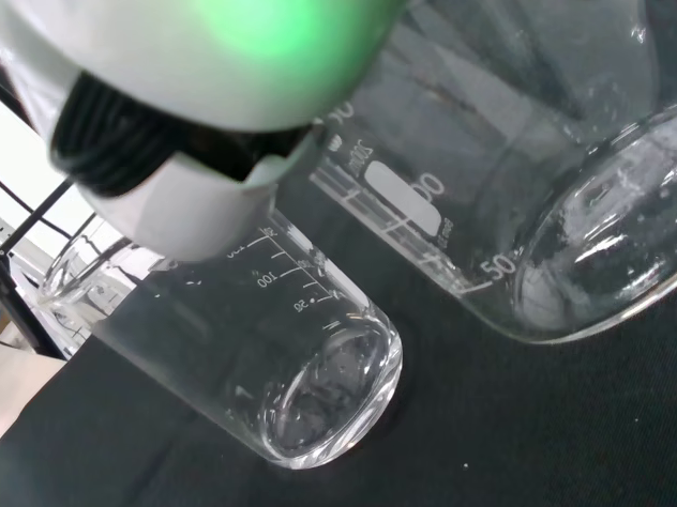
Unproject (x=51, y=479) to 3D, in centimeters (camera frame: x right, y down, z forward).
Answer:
(-15.0, 11.9, 34.6)

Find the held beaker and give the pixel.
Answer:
(530,200)

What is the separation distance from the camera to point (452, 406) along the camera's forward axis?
0.189 metres

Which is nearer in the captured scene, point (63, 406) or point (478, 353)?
point (478, 353)

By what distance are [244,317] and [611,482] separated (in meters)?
0.111

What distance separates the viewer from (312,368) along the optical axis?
0.224m

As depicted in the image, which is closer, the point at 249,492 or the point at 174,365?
the point at 174,365

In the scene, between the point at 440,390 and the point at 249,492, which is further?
the point at 249,492

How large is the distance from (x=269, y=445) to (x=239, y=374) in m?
0.031

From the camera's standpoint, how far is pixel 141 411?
0.331m

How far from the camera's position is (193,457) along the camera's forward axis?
26.6 cm

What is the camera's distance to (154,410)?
0.321 metres

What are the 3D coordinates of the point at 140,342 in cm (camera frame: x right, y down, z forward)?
(-5.7, 2.6, 19.0)

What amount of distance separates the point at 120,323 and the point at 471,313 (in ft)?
0.354

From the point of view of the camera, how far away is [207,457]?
0.850 ft

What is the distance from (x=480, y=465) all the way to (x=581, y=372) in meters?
0.035

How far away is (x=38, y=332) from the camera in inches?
24.13

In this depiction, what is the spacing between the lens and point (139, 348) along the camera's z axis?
0.190 meters
